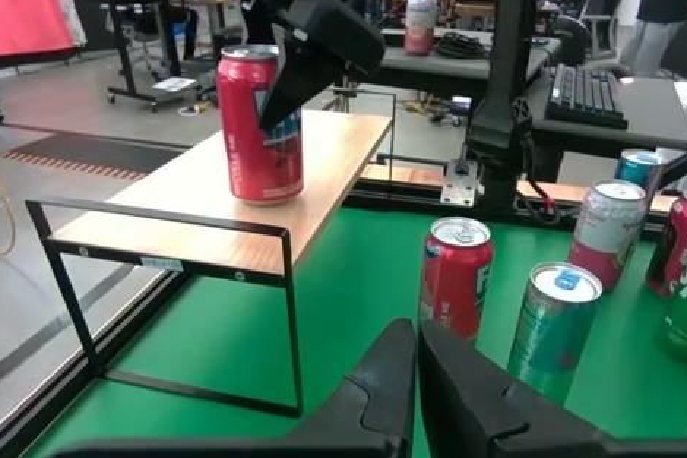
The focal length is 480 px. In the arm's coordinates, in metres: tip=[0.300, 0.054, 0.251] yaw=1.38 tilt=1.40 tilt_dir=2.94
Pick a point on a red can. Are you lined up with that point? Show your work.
Red can: at (257, 164)
Where the gripper would land if lowered straight down: below the picture
Gap right in the picture ~ -0.101 m
Gap up in the picture ~ 0.286 m
Picture right, in the arm's axes = (cos(yaw), sin(yaw)) = (cos(1.38), sin(1.38)) = (0.190, 0.982)
Picture up, in the arm's axes = (-sin(yaw), cos(yaw)) = (-0.982, 0.190)
Move = gap right * picture right + gap up * picture up = -0.101 * (0.190, 0.982) + 0.286 * (-0.982, 0.190) = (-0.300, -0.045) m
Goal = tip + move = (0.300, 0.054) + (-0.300, -0.045) = (0.000, 0.009) m
Distance to move = sqrt((-0.300)**2 + (-0.045)**2) = 0.303 m
Lined up (within 0.02 m)? 0.303 >= 0.02, so no
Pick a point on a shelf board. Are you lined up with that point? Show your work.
Shelf board: at (325, 163)
Where the gripper would land if lowered straight down: below the picture
Gap right in the picture ~ -0.057 m
Gap up in the picture ~ 0.399 m
Picture right, in the arm's axes = (cos(yaw), sin(yaw)) = (cos(1.38), sin(1.38)) = (0.190, 0.982)
Picture up, in the arm's axes = (-sin(yaw), cos(yaw)) = (-0.982, 0.190)
Move = gap right * picture right + gap up * picture up = -0.057 * (0.190, 0.982) + 0.399 * (-0.982, 0.190) = (-0.403, 0.020) m
Goal = tip + move = (0.300, 0.054) + (-0.403, 0.020) = (-0.103, 0.074) m
Distance to move = sqrt((-0.403)**2 + 0.020**2) = 0.403 m
Lined up (within 0.02 m)? 0.403 >= 0.02, so no
